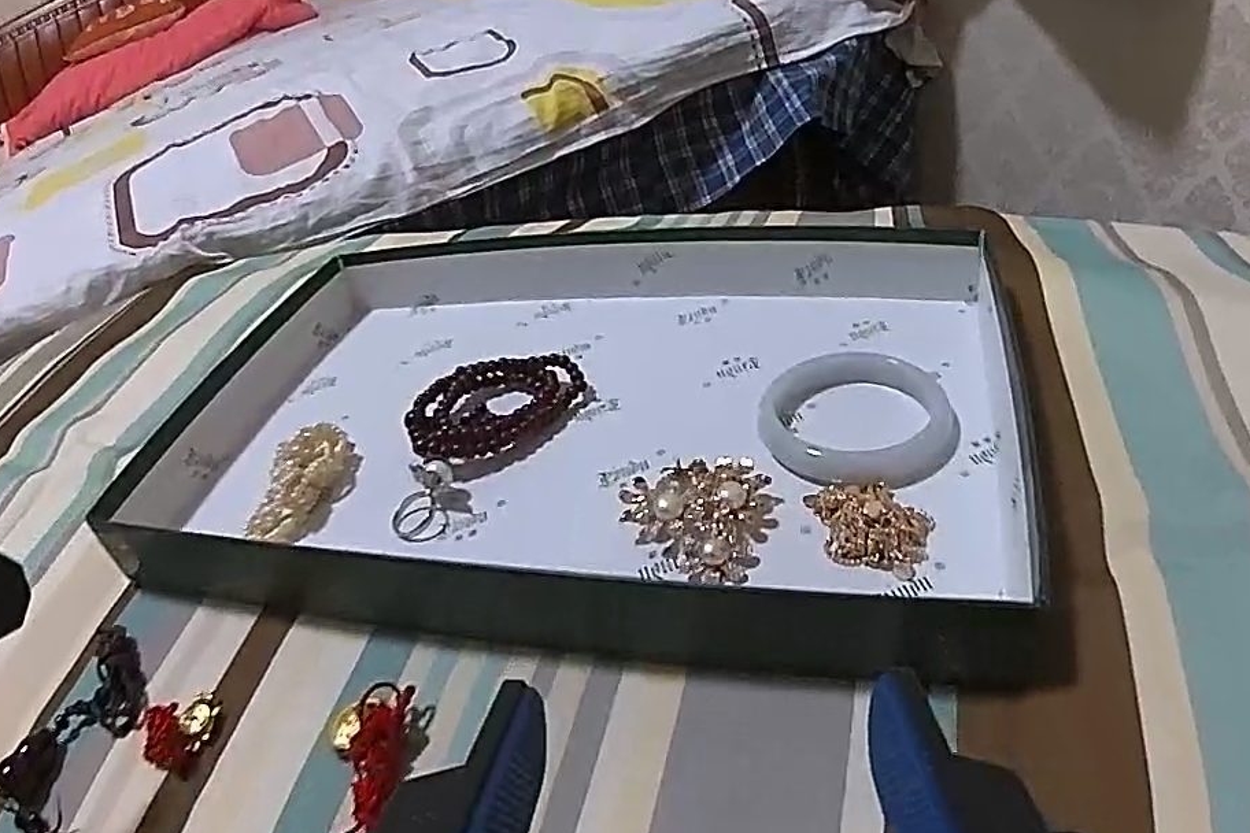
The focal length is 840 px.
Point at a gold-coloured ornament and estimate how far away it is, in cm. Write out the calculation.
Pixel: (709, 515)
Edge pixels: (625, 521), (775, 521)
Size in the image = 775 - 625 = 150 px
Real size ≈ 4.8 cm
Depth = focal length · real size / size in the image = 840 · 4.8 / 150 = 26.9 cm
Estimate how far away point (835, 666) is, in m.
0.214
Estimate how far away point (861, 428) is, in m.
0.297
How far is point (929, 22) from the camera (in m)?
0.882
